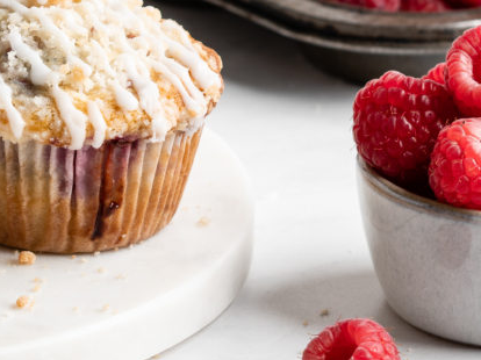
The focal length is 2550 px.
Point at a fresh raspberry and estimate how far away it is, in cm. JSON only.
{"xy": [401, 124], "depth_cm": 58.3}
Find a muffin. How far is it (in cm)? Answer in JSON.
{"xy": [63, 113], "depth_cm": 59.2}
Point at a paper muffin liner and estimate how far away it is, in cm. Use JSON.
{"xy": [64, 188], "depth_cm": 60.4}
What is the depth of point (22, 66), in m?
0.60
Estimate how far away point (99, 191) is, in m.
0.60
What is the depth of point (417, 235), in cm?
58.2
